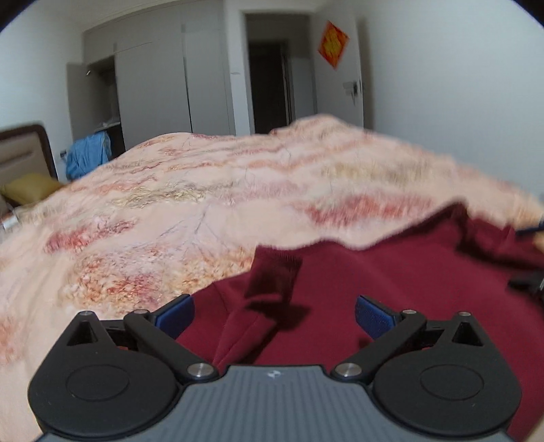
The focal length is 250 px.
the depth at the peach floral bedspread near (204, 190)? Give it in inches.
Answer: 21.1 in
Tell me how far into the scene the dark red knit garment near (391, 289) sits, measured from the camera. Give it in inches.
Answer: 7.7 in
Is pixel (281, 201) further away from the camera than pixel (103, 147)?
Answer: nope
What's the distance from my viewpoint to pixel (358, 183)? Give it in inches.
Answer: 19.4 in
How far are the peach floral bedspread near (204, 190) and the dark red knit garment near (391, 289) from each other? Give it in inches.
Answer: 17.6 in
